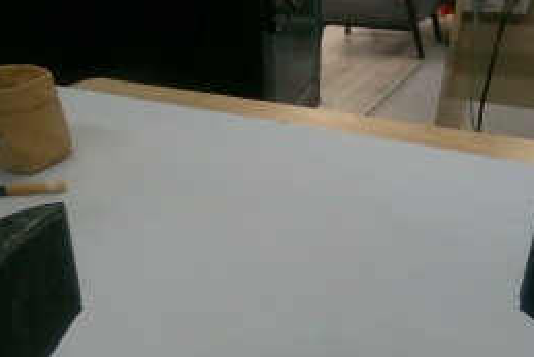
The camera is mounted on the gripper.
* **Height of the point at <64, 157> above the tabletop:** 0.00 m
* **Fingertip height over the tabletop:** 0.11 m
